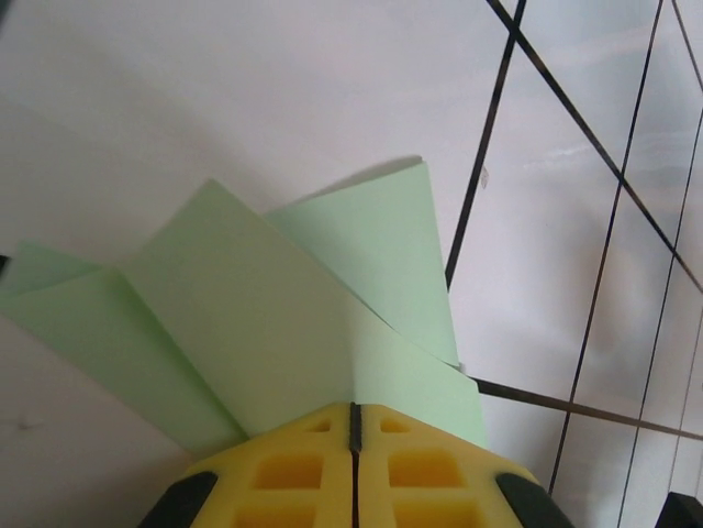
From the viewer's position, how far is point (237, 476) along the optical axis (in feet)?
0.210

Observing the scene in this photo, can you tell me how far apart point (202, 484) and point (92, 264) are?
35 mm

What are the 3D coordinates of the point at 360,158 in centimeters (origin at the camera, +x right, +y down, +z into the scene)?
(0.2, -2.3, 9.1)

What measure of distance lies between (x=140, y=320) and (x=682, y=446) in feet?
1.277

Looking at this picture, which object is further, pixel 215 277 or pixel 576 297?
pixel 576 297

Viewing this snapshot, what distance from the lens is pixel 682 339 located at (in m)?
0.285

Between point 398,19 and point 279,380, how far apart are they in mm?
80

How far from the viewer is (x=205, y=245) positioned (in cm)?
7.2

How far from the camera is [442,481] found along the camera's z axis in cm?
7.2

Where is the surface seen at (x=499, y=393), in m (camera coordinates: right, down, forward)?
(0.047, 0.040, 0.137)

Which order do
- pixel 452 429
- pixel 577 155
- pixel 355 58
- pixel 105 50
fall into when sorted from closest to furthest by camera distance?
pixel 105 50 < pixel 355 58 < pixel 452 429 < pixel 577 155

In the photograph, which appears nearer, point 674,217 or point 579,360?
point 579,360

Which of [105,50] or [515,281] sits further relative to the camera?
[515,281]

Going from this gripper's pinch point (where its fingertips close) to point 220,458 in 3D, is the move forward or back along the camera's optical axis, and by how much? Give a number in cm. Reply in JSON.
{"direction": "back", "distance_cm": 2.4}

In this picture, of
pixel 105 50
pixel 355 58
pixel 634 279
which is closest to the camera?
pixel 105 50

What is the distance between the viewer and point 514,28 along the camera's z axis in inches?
4.86

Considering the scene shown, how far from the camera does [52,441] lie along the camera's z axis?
60 millimetres

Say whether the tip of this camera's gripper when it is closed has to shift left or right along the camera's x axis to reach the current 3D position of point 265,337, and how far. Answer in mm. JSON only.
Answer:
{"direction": "left", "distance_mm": 17}

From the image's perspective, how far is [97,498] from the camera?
0.212ft

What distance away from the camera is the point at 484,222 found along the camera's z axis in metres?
0.123

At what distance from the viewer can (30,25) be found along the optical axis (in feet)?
0.179

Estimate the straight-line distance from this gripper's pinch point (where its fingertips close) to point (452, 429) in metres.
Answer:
0.041

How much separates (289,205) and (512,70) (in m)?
0.086

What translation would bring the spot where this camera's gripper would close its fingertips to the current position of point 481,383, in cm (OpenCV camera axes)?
(3.8, 0.1, 3.7)

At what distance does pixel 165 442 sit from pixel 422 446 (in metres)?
0.042

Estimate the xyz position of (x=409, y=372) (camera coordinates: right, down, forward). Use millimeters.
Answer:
(15, 26, 107)

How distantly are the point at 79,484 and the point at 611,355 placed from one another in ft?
0.695
